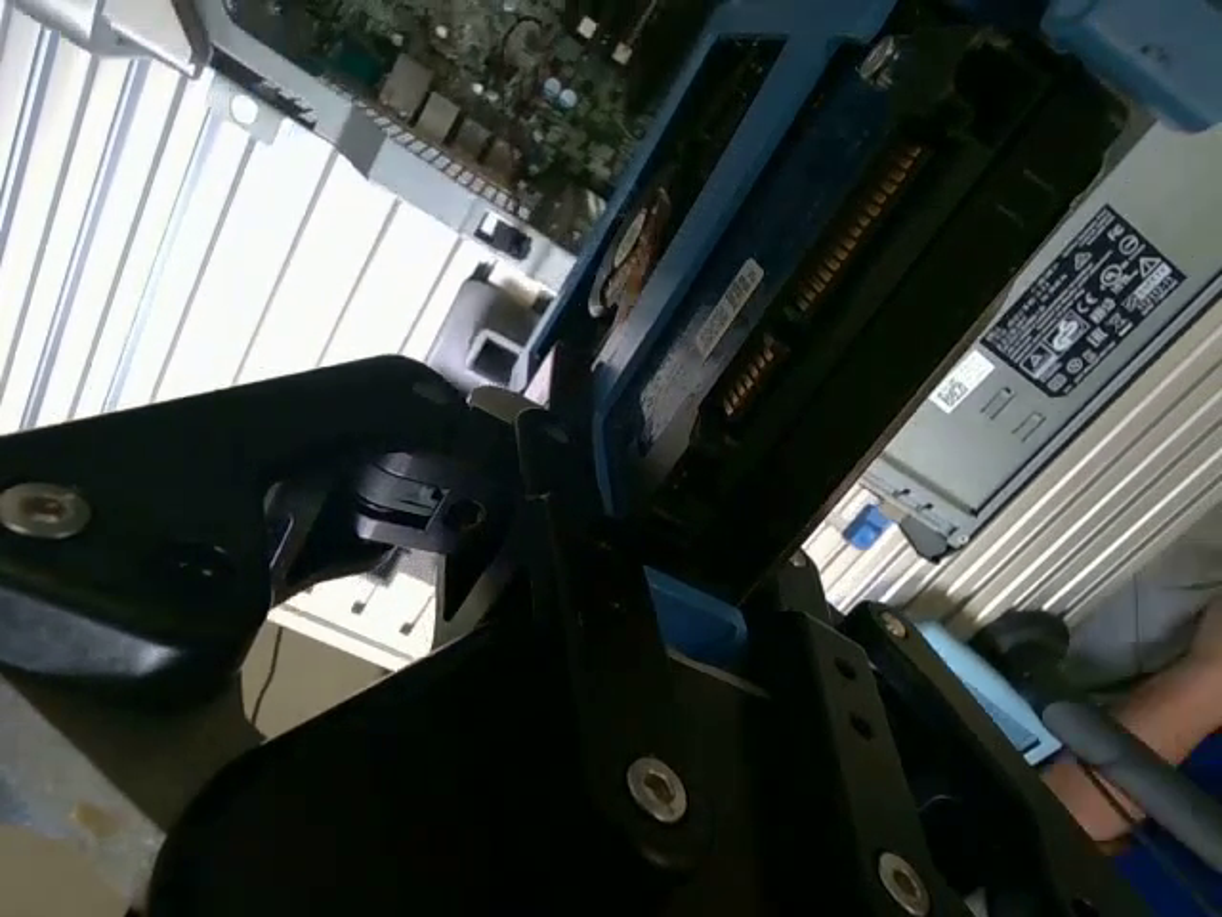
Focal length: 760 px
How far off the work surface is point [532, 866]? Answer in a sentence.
It's 40.0 cm up.
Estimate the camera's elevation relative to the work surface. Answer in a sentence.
The camera is at 44.1 cm.
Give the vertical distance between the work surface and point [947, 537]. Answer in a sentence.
Its height is 16.5 cm.
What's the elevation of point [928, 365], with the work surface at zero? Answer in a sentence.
It's 35.1 cm up.
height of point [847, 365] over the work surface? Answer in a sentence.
It's 34.7 cm up.
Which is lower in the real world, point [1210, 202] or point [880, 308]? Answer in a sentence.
Point [1210, 202] is lower.
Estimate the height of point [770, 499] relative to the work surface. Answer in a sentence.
It's 34.9 cm up.
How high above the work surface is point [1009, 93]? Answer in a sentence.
It's 34.4 cm up.
